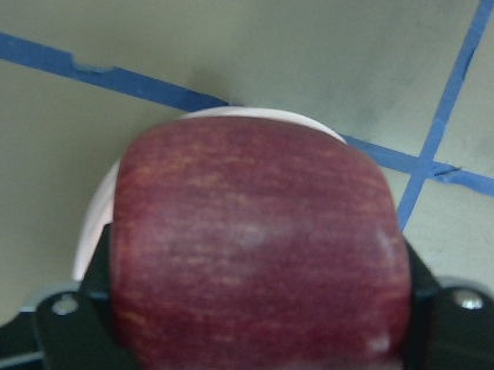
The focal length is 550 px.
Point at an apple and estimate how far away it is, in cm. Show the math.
Position in the image: (261, 248)
Edges: (110, 253), (406, 253)
Apparent size = 406 - 110 = 296 px
True size ≈ 6.6 cm
Distance from the camera = focal length * true size / apparent size = 550 * 6.6 / 296 = 12.3 cm
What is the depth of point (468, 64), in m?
0.284
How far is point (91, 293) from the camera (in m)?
0.115
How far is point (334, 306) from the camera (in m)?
0.114
